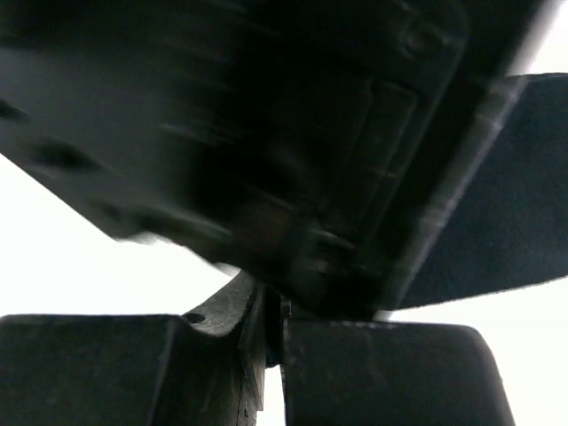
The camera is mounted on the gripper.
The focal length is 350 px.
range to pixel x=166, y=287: 0.163 metres.
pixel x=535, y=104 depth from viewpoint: 0.145 metres.
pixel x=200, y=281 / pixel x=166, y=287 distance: 0.017 metres.
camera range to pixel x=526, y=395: 0.161 metres.
